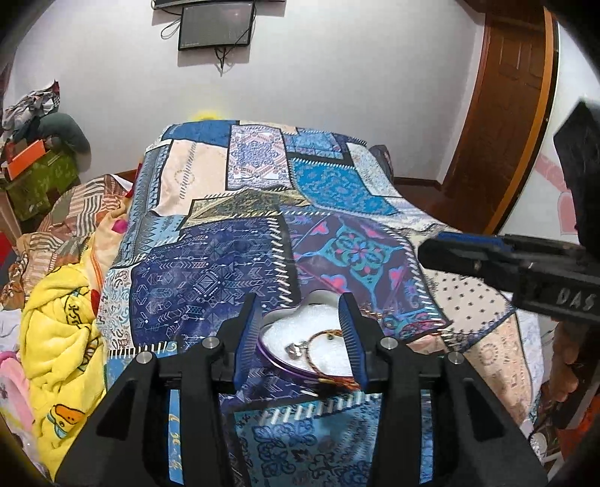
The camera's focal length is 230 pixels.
<question>closest to cam between the spot at pixel x=287, y=263 and the spot at pixel x=417, y=157?</question>
<answer>the spot at pixel x=287, y=263</answer>
<question>Do you see a purple-rimmed box anywhere?</question>
<answer>yes</answer>
<question>How far is the spot at pixel x=419, y=299 from me, looking through this camera in inches?</question>
<answer>11.7 inches</answer>
